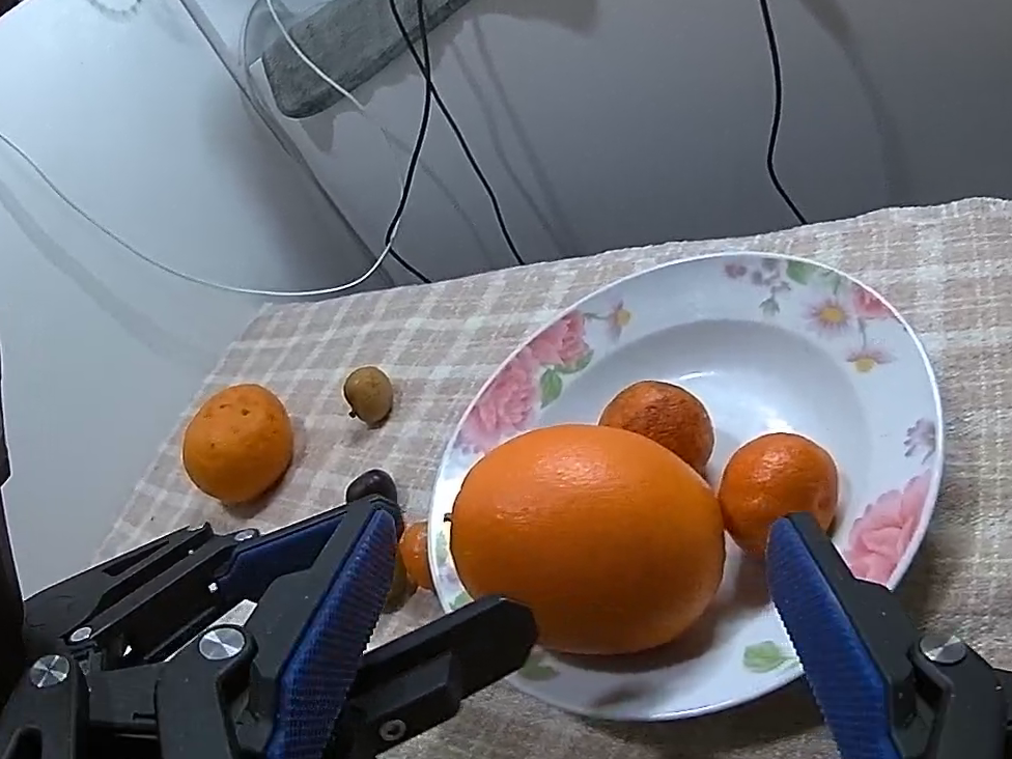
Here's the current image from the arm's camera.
Suppose a bug flipped the camera feed horizontally. Would the large orange @ (240, 439) then show up to the left or right of the orange fruit @ (585, 523)?
right

If someone behind the camera can't find the orange fruit @ (585, 523), should I say check to the left or right of the large orange @ (240, 439)?
right

If a sonar at the camera pinged, whose echo would come back first, the orange fruit @ (585, 523) or the large orange @ (240, 439)?
the orange fruit

